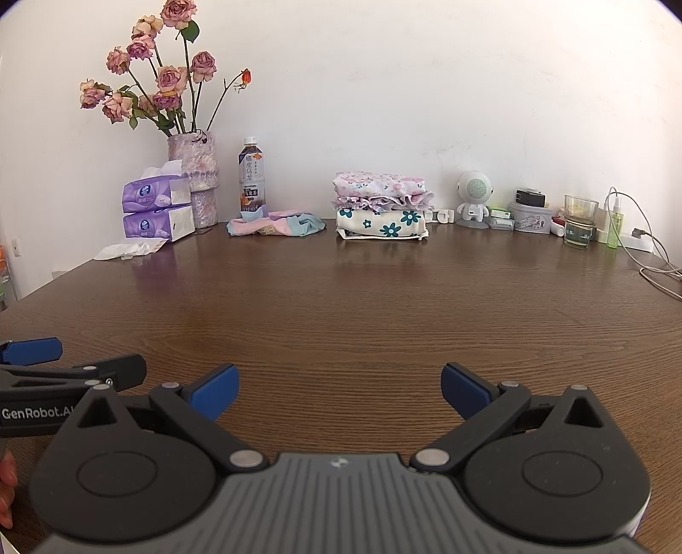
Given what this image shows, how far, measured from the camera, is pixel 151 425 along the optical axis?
7.2cm

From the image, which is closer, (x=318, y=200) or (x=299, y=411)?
(x=299, y=411)

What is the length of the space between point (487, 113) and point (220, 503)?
0.854 m

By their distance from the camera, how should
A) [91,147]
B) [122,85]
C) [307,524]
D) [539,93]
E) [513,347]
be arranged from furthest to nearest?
[91,147] → [122,85] → [539,93] → [513,347] → [307,524]

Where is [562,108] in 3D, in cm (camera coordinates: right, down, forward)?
(59.7, -48.3, 59.8)

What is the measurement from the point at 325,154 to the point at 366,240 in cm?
30.7

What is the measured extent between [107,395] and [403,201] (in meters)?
0.545

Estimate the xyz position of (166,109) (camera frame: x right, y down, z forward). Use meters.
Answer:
(-0.403, -0.411, 0.566)

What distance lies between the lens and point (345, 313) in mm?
302

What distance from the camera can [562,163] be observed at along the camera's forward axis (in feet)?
2.151

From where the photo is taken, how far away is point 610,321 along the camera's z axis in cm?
26.2

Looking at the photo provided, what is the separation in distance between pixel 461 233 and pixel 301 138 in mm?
441

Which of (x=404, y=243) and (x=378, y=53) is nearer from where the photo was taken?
(x=404, y=243)

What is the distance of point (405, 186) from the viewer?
1.769 feet

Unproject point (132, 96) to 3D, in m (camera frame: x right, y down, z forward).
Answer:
(-0.498, -0.458, 0.534)

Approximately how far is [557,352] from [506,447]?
0.750 ft

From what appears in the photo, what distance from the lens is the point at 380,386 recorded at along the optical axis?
0.203 metres

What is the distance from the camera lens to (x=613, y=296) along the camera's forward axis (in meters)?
0.318

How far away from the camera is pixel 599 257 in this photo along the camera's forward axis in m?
0.488

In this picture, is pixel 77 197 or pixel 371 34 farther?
pixel 77 197

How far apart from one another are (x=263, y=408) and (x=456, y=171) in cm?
71.8

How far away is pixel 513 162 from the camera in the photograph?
0.680 metres

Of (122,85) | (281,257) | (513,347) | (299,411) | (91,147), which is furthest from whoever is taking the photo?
(91,147)
